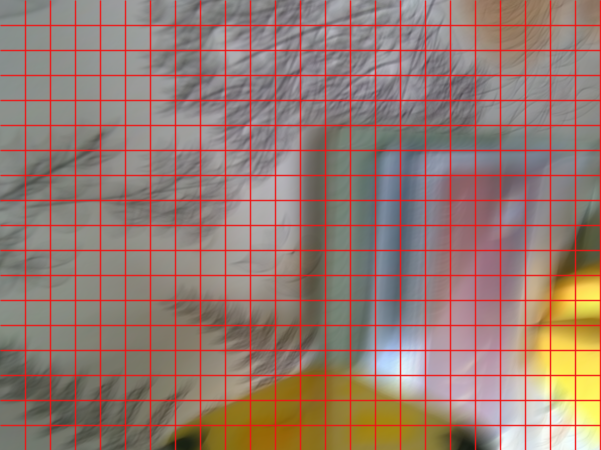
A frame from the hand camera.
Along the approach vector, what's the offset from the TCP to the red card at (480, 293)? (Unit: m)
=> 0.018
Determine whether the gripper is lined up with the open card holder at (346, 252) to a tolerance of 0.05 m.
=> Yes
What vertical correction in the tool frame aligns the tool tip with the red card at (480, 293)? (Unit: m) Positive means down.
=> -0.015
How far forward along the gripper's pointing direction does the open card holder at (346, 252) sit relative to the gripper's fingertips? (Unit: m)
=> 0.008
